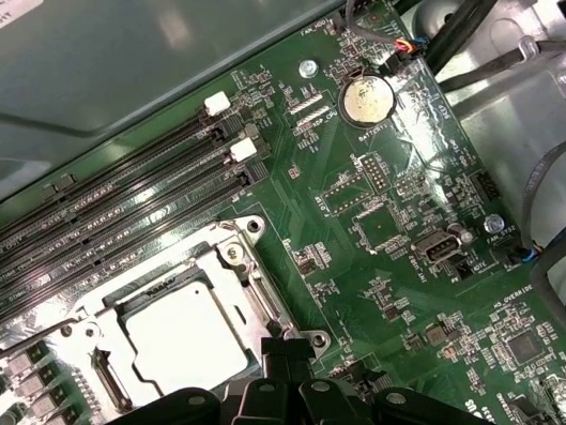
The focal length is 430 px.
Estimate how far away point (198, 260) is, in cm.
17.3
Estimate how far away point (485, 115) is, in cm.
18.9
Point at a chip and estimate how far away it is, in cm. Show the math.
Location: (524, 347)
Edges: (511, 354), (537, 341)
Size in pixels = sqrt((537 - 511)^2 + (354 - 341)^2) = 29 px
Physical size: about 1.2 cm
Distance = focal length * physical size / size in pixels = 430 * 1.2 / 29 = 17.8 cm
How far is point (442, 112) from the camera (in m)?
0.18
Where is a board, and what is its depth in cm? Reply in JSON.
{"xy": [458, 330], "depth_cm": 17.7}
